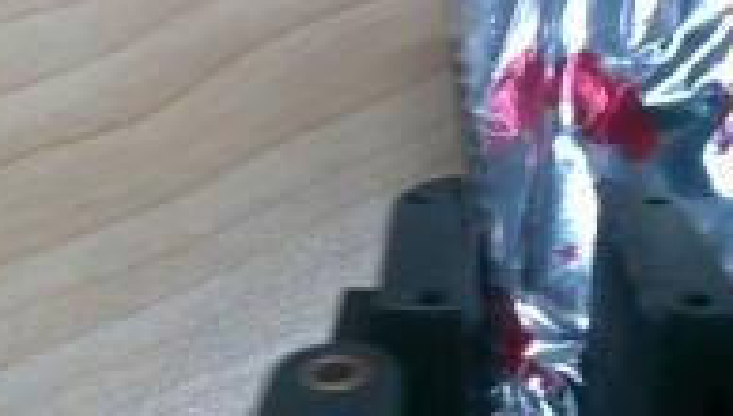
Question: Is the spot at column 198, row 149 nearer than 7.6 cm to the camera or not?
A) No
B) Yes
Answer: A) No

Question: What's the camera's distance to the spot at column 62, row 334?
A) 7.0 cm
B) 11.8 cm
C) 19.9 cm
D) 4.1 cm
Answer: B) 11.8 cm

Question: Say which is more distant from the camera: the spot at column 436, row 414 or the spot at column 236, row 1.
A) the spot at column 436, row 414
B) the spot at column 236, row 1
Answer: B) the spot at column 236, row 1

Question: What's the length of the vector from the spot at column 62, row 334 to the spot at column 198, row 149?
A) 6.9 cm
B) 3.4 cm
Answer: B) 3.4 cm

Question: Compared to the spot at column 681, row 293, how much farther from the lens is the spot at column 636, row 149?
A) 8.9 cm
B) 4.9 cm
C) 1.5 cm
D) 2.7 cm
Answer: D) 2.7 cm

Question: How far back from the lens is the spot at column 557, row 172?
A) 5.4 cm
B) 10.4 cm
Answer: B) 10.4 cm

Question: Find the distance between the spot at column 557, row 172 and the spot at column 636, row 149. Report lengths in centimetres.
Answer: 1.0 cm.

